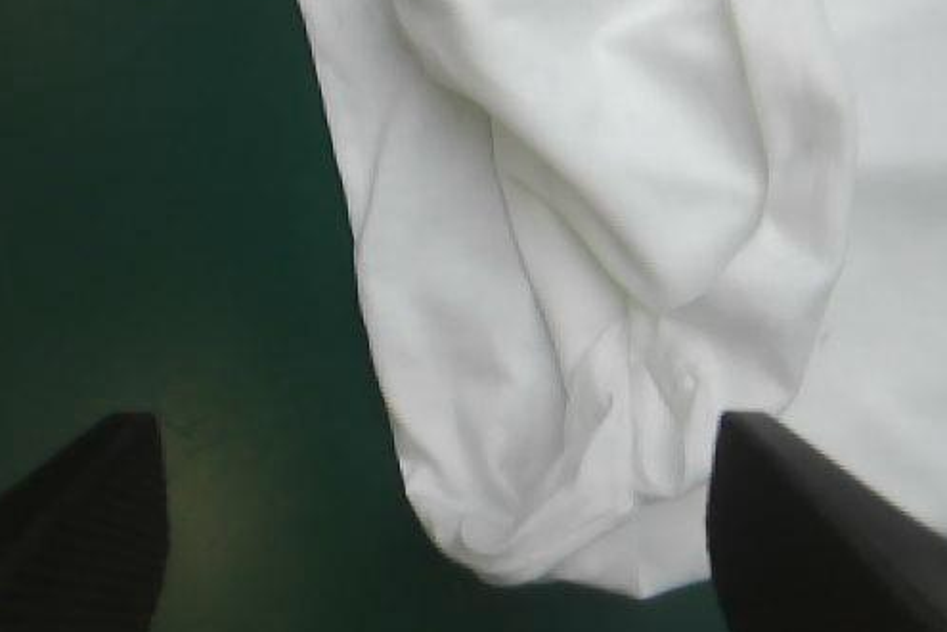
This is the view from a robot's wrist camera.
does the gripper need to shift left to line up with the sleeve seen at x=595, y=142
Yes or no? no
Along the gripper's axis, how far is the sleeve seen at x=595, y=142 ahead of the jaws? Looks like 6.2 in.
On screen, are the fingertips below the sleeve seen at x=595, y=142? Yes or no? Yes.
